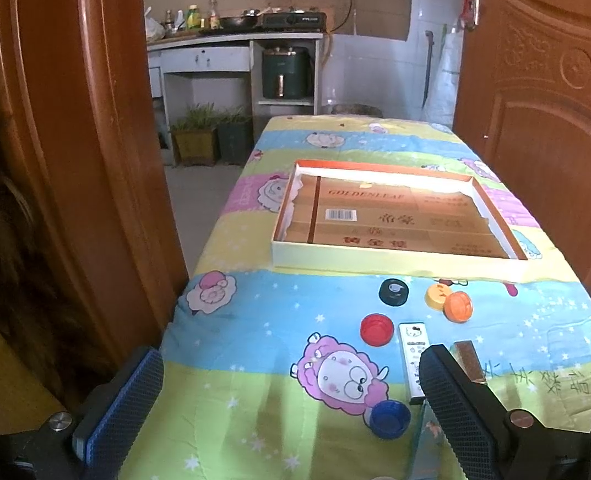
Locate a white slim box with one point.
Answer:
(414, 361)

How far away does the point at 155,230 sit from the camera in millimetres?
288

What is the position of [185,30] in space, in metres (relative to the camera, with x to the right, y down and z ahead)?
(-0.638, -1.239, 1.645)

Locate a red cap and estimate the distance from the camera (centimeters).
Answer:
(377,330), 29.2 centimeters

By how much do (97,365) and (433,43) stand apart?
2258 millimetres

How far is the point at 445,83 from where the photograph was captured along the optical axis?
138.4cm

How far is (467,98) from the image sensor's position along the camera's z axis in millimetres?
862

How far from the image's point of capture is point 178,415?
8.93 inches

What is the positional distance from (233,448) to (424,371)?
17.6 centimetres

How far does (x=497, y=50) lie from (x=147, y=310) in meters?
0.967

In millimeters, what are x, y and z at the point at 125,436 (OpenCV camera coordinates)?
(-46, 53, 72)

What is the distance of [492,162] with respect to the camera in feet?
2.692

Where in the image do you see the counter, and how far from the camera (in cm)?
[245,433], 21.9 cm

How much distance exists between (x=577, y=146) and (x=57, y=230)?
0.855 meters

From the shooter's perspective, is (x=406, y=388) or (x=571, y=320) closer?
(x=406, y=388)

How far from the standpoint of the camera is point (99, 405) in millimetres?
69

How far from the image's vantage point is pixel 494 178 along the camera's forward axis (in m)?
0.595

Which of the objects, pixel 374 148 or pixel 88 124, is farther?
pixel 374 148

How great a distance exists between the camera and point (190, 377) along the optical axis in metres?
0.257

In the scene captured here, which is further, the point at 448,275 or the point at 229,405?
the point at 448,275

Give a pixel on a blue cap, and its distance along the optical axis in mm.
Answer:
(389, 418), 220 mm
